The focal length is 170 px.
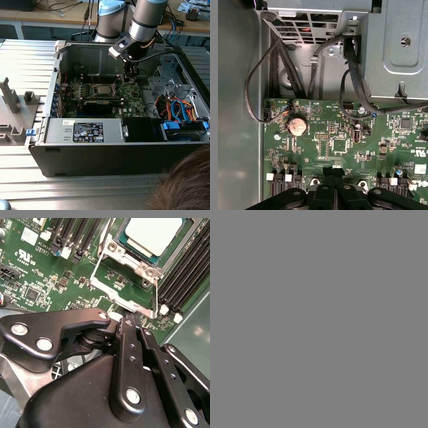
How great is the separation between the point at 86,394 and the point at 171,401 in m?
0.035

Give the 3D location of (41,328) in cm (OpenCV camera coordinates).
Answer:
(-2.8, 0.2, 7.8)

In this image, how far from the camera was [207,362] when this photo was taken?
14.8 centimetres

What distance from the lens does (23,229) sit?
0.164 m

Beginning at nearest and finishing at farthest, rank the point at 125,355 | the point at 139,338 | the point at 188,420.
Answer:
1. the point at 188,420
2. the point at 125,355
3. the point at 139,338

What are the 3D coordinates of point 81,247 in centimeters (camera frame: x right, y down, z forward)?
(-2.3, -7.3, 16.8)

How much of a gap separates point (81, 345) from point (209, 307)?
146 mm

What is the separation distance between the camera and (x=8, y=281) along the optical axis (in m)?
0.186

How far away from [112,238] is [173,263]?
0.069 meters

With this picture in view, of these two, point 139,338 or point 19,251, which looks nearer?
point 139,338

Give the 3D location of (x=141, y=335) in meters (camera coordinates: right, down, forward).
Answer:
(0.027, 0.009, 0.125)

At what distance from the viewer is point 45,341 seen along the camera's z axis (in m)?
0.072

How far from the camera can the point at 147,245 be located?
0.163 m

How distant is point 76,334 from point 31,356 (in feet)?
0.122

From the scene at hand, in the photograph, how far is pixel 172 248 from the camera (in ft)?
0.562

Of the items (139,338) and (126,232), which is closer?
(139,338)

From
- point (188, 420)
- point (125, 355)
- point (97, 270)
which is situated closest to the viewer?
point (188, 420)

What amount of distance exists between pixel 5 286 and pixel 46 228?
82 millimetres

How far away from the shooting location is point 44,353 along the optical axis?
6.7 centimetres

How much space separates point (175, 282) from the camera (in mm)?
185

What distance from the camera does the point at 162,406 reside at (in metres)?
0.071

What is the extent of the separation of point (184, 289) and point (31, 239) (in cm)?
16.6
